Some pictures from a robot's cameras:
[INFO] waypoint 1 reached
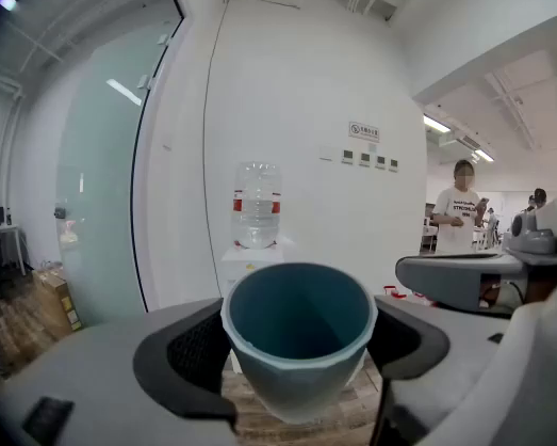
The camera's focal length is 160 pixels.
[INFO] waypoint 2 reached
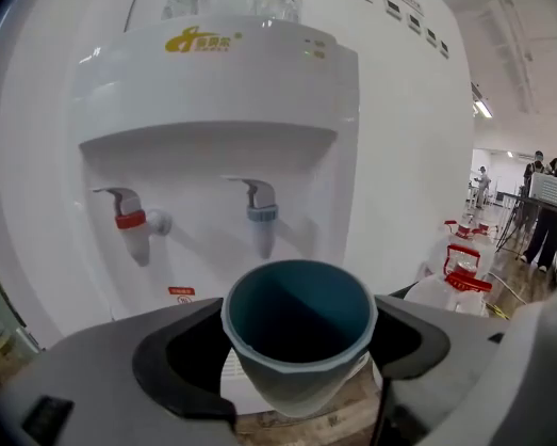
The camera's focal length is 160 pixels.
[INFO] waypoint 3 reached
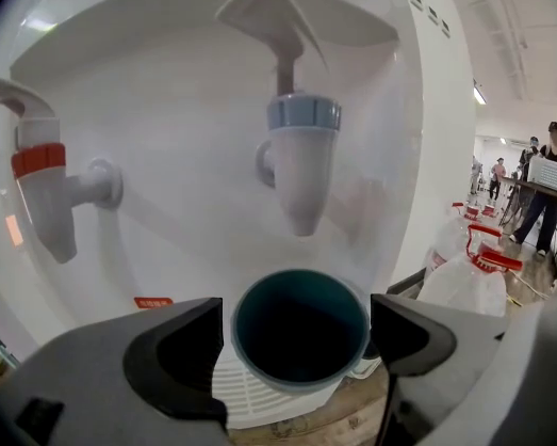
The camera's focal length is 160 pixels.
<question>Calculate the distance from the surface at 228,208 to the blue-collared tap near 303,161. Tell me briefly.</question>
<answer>67 mm</answer>
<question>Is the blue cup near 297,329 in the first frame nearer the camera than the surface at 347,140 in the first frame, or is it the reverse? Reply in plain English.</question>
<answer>Going with the blue cup near 297,329 in the first frame.</answer>
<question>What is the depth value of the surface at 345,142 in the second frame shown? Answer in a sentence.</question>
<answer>It's about 134 mm away.</answer>
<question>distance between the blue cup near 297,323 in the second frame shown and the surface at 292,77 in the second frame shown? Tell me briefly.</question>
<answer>Estimated: 192 mm.</answer>
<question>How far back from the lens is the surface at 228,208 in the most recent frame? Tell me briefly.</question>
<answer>100 mm from the camera.</answer>
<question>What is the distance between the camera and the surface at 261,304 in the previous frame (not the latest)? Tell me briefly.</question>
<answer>Roughly 99 mm.</answer>
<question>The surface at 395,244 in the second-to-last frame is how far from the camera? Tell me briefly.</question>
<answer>Depth: 582 mm.</answer>
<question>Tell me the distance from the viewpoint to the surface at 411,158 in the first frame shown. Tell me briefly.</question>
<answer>Maybe 1041 mm.</answer>
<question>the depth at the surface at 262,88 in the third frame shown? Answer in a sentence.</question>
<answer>The camera is 76 mm from the surface at 262,88 in the third frame shown.</answer>
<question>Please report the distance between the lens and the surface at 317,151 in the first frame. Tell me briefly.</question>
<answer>Depth: 1005 mm.</answer>
